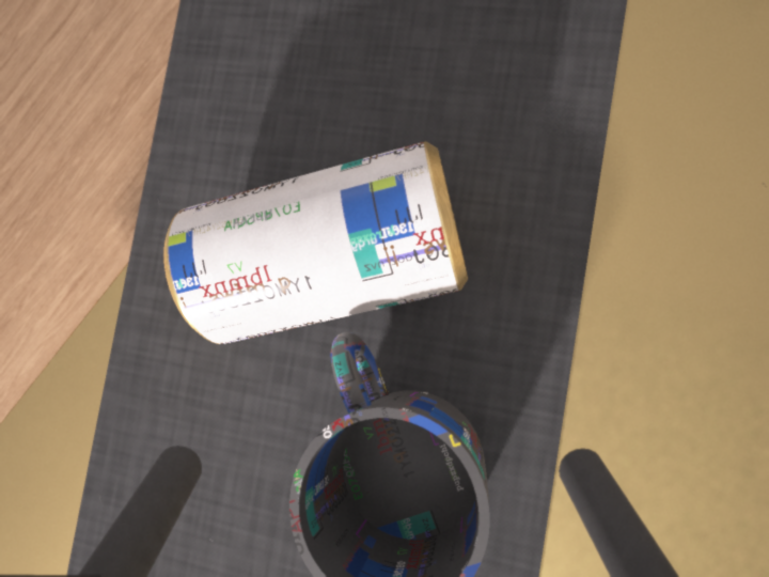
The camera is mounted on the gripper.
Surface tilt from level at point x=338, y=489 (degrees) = 89 deg
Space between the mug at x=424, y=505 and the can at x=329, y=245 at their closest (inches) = 0.3 inches
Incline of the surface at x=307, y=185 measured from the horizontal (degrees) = 40 deg
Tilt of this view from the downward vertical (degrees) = 12 deg
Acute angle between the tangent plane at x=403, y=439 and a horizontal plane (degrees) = 0 deg
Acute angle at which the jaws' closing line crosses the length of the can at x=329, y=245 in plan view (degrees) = 12 deg
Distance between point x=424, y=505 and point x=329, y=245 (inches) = 5.2 inches
